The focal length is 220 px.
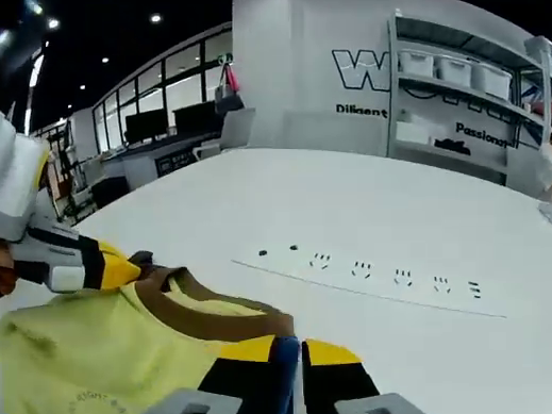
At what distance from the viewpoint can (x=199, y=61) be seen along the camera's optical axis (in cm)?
297.2

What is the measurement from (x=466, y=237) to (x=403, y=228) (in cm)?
10.2

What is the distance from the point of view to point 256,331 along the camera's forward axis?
0.125 metres

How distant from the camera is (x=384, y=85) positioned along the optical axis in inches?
72.70

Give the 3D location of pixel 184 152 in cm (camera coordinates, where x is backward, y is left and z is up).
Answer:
(-200.6, 87.9, 54.4)

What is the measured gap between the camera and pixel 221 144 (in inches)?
83.14

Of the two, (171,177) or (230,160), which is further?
(230,160)

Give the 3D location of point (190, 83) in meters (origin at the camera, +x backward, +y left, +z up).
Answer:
(-3.188, 1.428, 2.125)

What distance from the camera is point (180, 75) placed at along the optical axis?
3.200 meters

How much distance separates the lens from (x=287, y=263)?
215mm

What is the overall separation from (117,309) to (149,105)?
4812 millimetres

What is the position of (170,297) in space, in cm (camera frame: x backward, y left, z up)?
(-15.8, 8.7, -7.1)

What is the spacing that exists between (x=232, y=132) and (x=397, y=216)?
6.430 ft

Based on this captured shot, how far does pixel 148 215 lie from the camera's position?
0.356 metres

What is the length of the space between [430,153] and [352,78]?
1077mm

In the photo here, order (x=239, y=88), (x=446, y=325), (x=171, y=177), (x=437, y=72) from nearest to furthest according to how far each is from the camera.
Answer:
(x=446, y=325)
(x=171, y=177)
(x=437, y=72)
(x=239, y=88)

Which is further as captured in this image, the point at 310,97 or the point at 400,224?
the point at 310,97

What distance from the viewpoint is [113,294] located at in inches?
6.05

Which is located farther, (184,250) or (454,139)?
(454,139)

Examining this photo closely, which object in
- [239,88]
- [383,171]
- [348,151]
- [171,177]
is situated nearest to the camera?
[383,171]

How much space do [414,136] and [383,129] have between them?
936 mm

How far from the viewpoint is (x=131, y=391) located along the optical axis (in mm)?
84

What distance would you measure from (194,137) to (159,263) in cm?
211.5
